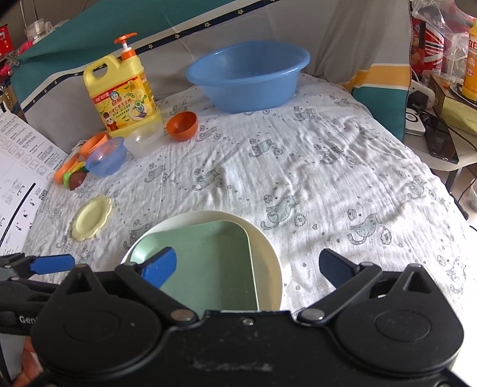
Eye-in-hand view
Q: The small yellow scalloped plate at (91, 219) and the round cream plate at (268, 256): distance?
A: 317mm
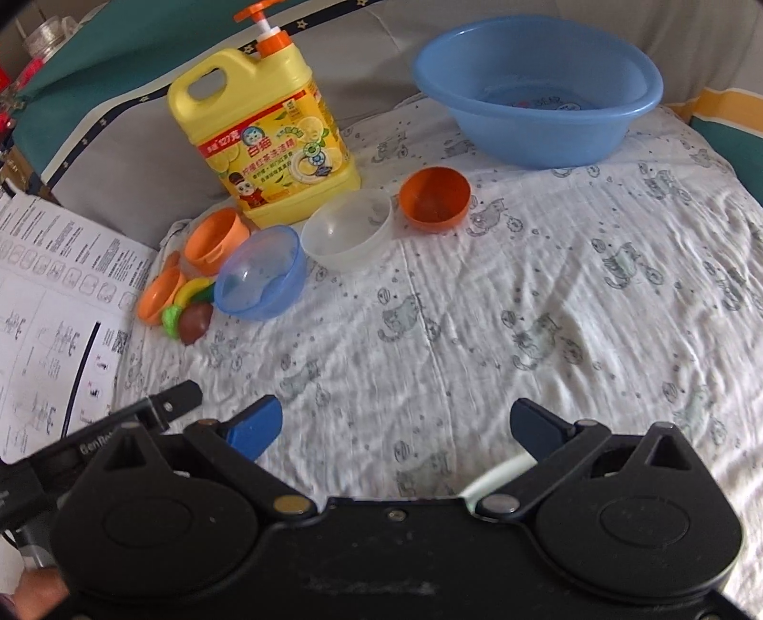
Q: The yellow detergent jug at (267, 143) and the orange plate at (158, 296): distance?
A: 287mm
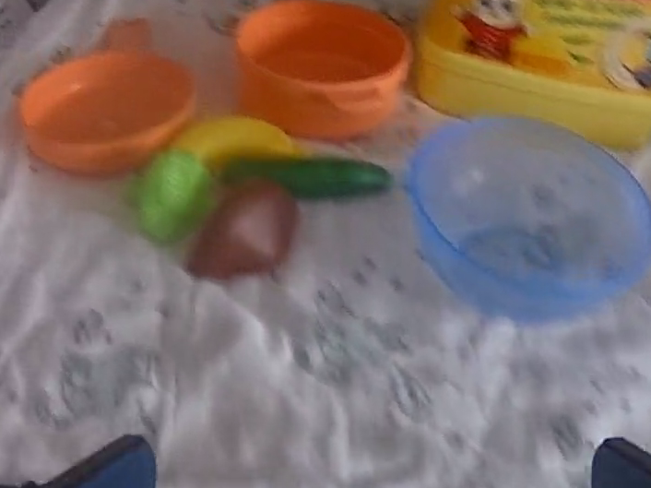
Q: The orange pot at (323, 65) and the small blue bowl at (535, 220): distance?
A: 152mm
